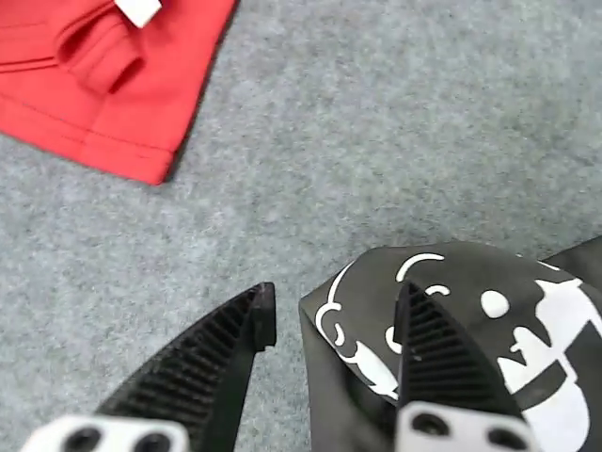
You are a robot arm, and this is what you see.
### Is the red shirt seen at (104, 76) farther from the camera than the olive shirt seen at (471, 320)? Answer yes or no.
Yes

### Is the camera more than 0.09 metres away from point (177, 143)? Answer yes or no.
Yes

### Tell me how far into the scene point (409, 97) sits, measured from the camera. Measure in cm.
Somewhere near 21.4 centimetres.

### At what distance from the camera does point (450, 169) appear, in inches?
Somewhere near 8.4 inches.

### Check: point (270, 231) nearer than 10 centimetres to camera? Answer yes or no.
No

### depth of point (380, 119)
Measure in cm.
Its depth is about 21.5 centimetres.

